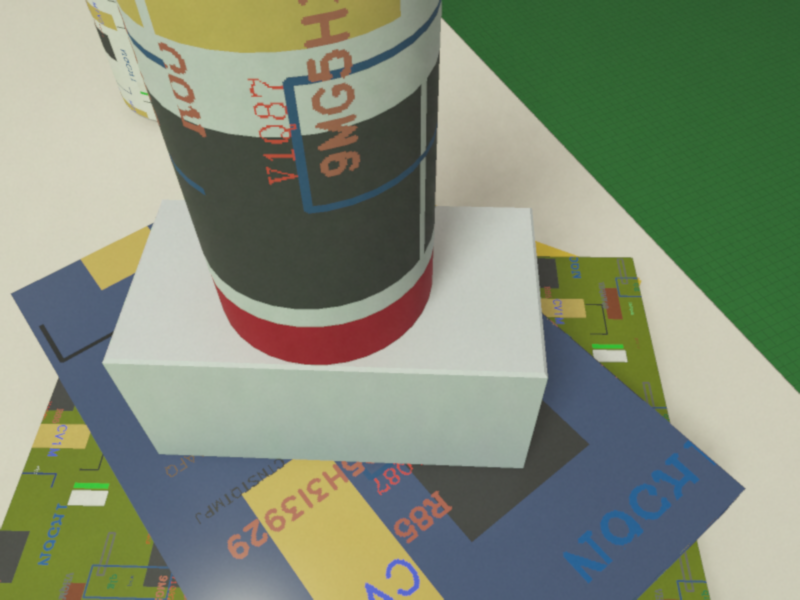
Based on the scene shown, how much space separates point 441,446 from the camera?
18.9 cm

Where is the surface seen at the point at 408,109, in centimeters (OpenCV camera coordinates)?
(0.1, -3.2, 11.9)

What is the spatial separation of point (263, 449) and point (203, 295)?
0.157ft

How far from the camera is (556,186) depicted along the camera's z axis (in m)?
0.33

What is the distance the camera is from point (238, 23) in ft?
0.32

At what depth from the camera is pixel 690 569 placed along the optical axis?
0.20 m

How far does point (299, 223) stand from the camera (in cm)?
12.6

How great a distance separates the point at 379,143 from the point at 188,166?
3.4cm

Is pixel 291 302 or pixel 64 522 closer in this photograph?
pixel 291 302

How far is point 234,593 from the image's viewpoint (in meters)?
0.18

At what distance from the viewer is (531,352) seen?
0.537 feet

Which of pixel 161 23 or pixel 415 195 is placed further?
pixel 415 195

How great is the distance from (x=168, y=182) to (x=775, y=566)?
28.7 cm

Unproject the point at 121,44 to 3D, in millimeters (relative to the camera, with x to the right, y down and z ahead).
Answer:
(-126, -116, 325)

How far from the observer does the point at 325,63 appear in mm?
103

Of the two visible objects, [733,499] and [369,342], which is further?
[733,499]

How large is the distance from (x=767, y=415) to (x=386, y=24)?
0.22 m
